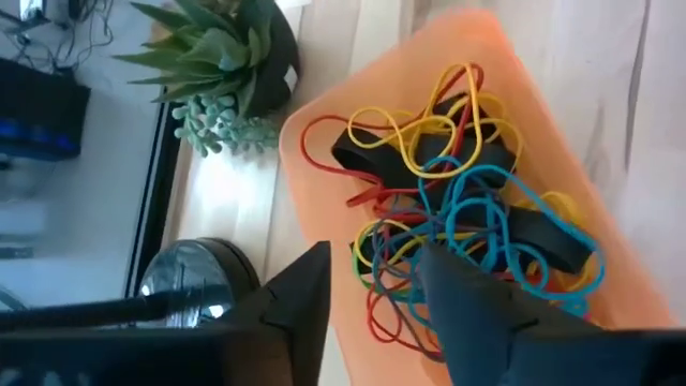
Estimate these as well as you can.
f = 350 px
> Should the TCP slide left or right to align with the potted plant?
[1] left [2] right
[1] left
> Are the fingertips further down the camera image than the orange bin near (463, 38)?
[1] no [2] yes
[2] yes
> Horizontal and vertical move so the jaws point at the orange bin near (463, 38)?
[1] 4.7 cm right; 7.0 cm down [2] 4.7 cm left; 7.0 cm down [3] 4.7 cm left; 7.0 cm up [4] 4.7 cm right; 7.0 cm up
[4] 4.7 cm right; 7.0 cm up
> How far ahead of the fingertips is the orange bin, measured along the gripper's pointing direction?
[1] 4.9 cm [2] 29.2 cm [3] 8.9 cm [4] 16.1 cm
[3] 8.9 cm
